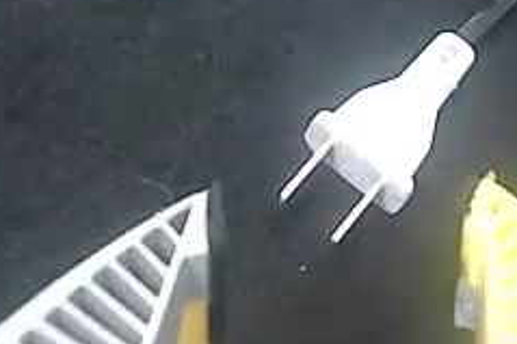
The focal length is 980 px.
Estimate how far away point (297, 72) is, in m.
0.208
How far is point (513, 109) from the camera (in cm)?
21.4
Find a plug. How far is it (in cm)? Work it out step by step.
Pixel: (373, 141)
Endpoints: (335, 110), (427, 153)
Apparent size = sqrt((427 - 335)^2 + (153 - 110)^2) = 102 px
Real size ≈ 2.0 cm
Depth = focal length * real size / apparent size = 980 * 2.0 / 102 = 19.2 cm
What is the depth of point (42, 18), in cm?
20.2
